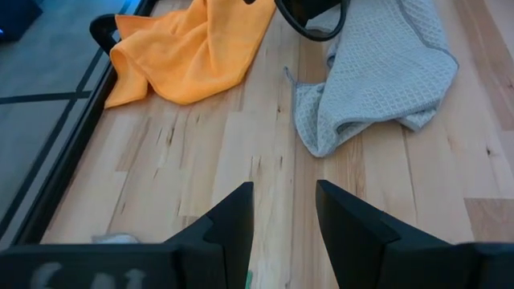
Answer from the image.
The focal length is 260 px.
Which way, up or down in its own camera frame, should the end effector shift to point directly at the orange towel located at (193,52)? Reply in plain English.
Answer: Move the hand up.
I'm aiming for the orange towel: left or right from here? Reply in plain English.
Answer: Going by the photo, left.
What distance is the orange towel from the camera at? Roughly is fine. Reply in plain English.
Answer: Its depth is about 44 centimetres.
